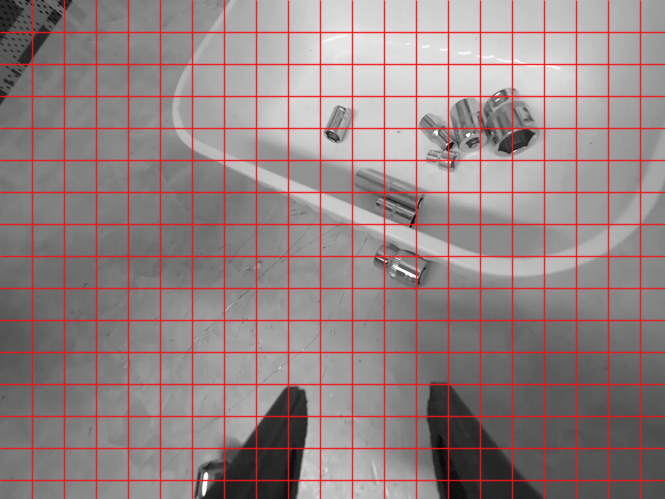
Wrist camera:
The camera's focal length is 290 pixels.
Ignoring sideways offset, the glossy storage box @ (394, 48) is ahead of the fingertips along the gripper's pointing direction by 20.2 cm.
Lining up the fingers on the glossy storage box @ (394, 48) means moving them 2.3 cm to the right and 11.7 cm up.
